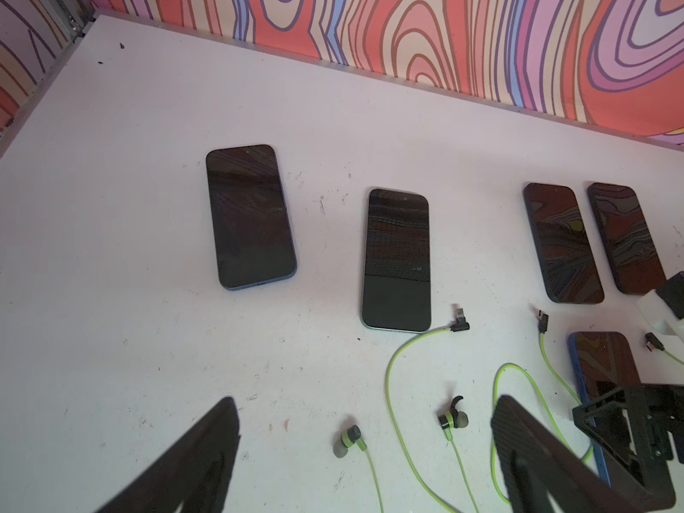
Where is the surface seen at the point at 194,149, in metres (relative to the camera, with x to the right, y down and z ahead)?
(-0.161, -0.110, 0.328)

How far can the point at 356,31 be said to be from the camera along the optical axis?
0.393 meters

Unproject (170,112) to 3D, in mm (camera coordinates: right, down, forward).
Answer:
(-195, -155, 343)

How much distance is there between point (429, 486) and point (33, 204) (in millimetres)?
428

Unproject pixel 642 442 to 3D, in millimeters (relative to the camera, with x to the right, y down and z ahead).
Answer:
(219, 127, 193)

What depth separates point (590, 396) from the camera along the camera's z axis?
0.267 meters

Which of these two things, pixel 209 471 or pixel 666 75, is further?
pixel 666 75

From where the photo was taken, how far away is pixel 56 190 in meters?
0.296

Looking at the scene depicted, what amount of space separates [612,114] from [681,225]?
0.196 meters

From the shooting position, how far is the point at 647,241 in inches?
13.56

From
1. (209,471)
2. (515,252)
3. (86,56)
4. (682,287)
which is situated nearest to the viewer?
(209,471)

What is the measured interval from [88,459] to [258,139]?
305 millimetres

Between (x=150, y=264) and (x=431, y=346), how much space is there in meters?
0.275

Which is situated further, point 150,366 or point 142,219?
point 142,219

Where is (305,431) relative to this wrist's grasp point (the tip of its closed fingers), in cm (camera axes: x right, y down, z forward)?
(-3.7, 8.7, 14.7)

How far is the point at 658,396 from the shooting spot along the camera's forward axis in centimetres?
19.7

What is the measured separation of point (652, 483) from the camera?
18.9 centimetres

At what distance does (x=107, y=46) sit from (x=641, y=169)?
755 mm

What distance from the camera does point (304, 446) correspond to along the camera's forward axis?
0.784ft

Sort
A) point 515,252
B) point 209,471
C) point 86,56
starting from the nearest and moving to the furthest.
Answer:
point 209,471
point 515,252
point 86,56

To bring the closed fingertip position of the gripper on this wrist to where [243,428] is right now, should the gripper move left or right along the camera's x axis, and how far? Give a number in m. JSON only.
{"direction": "left", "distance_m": 0.086}

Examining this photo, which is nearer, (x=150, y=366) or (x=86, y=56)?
(x=150, y=366)

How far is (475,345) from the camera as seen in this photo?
0.925 ft

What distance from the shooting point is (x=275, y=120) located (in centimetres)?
35.6

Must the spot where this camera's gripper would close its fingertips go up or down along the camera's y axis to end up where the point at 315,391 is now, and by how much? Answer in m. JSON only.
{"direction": "down", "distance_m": 0.061}

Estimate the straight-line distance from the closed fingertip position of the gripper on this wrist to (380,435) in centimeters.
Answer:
18.0

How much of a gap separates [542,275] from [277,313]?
29.9 centimetres
